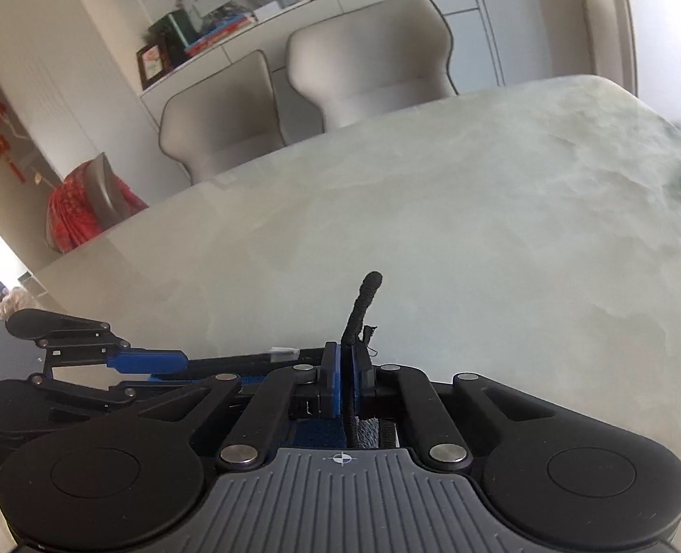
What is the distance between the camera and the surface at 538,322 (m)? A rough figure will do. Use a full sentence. The z-distance from the camera to the surface at 538,322 is 0.18 meters.
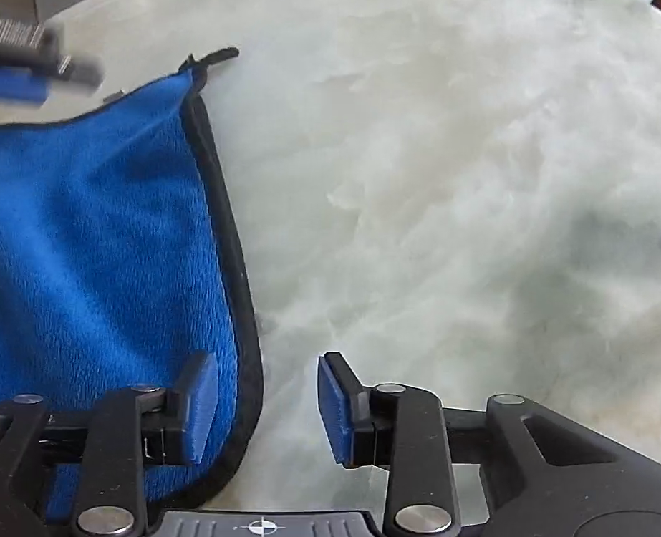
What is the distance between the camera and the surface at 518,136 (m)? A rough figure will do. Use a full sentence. The z-distance from the camera to the surface at 518,136 is 0.26 meters.
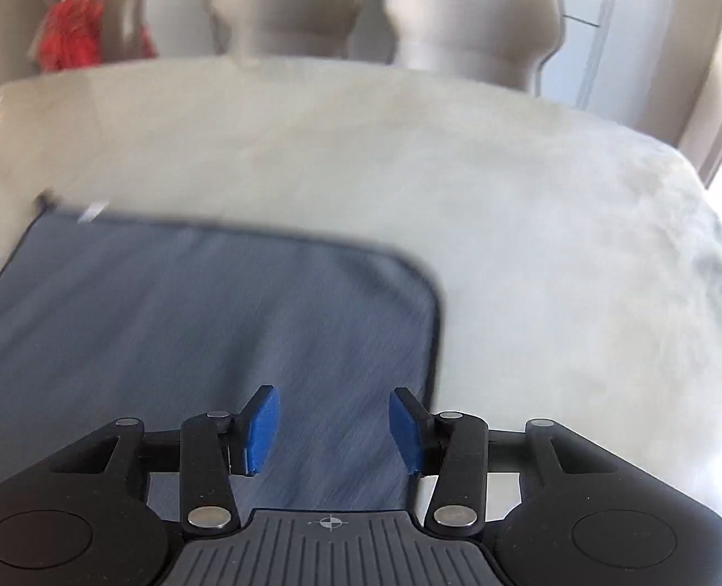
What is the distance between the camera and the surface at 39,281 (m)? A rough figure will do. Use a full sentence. The z-distance from the camera to the surface at 39,281 is 0.27 meters.
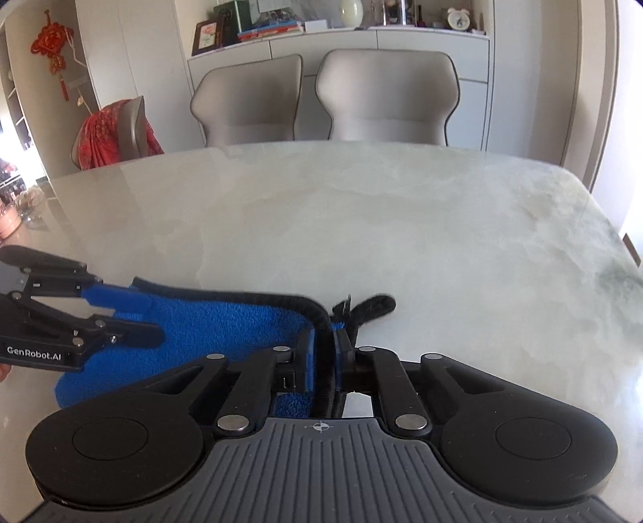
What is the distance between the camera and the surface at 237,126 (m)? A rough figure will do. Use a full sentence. The z-distance from the camera to the surface at 237,126 is 1.06 meters.
